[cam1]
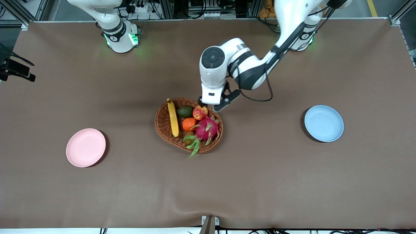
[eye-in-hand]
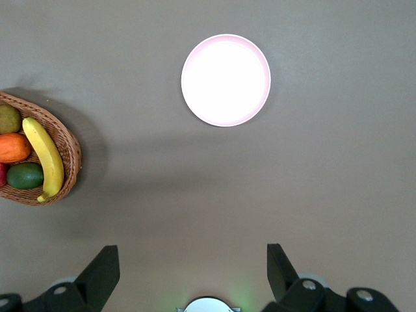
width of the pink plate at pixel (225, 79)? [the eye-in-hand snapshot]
198 millimetres.
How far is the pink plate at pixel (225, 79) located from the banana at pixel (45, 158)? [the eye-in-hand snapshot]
458 millimetres.
